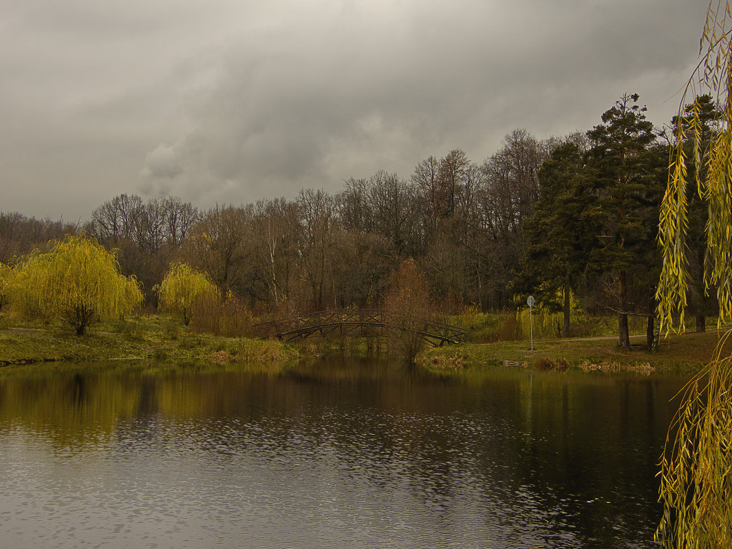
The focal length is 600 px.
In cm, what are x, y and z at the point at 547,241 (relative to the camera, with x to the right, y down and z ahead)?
(947, -170, 3121)

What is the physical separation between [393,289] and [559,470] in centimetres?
2723

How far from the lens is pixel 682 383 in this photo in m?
21.0

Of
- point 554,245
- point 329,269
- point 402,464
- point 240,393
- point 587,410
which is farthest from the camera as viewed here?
point 329,269

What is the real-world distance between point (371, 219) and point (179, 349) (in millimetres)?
27252

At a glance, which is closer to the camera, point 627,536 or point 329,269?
point 627,536

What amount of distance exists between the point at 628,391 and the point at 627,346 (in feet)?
28.3

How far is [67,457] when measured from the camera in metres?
11.1

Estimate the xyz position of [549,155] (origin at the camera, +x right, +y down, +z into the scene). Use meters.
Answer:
(13.90, -9.05, 45.45)

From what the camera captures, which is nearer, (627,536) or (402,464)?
(627,536)

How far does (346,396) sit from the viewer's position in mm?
19126

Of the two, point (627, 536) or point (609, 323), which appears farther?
point (609, 323)

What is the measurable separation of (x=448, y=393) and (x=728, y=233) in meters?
15.6

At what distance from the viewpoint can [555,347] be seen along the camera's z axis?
29442 mm

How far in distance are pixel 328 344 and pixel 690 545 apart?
3363cm

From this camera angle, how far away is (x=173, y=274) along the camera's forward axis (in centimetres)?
4120

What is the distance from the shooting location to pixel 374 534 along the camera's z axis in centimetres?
764

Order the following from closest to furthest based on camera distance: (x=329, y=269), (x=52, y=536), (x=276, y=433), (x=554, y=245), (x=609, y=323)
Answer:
1. (x=52, y=536)
2. (x=276, y=433)
3. (x=554, y=245)
4. (x=609, y=323)
5. (x=329, y=269)

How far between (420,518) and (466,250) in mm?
39619

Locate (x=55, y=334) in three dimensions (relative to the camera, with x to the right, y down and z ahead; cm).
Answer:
(-1550, 297, 2997)

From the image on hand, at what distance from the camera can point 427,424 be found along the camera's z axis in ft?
48.1

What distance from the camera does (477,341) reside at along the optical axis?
36.0 meters

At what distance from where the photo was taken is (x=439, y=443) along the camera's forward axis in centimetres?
1270
